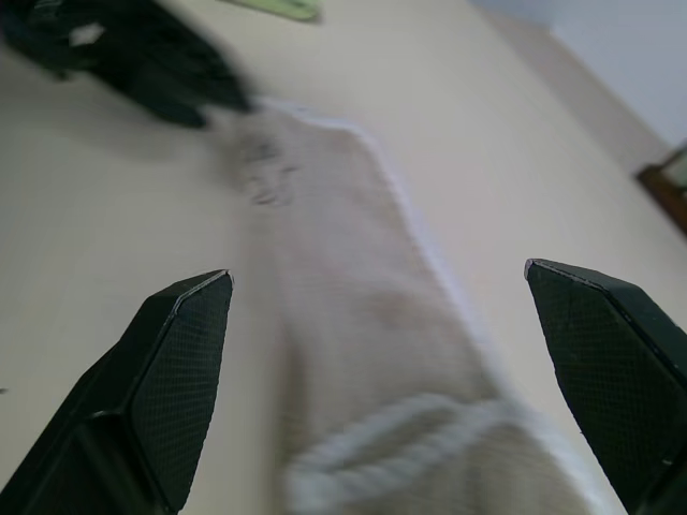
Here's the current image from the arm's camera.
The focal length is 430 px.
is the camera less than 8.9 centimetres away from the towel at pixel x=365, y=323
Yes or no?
No
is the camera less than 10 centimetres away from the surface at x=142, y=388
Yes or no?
Yes
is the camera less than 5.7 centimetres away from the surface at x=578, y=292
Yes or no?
No
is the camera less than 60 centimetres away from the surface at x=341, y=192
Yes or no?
Yes
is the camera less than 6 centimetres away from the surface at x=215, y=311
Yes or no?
No
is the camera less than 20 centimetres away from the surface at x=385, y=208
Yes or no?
No
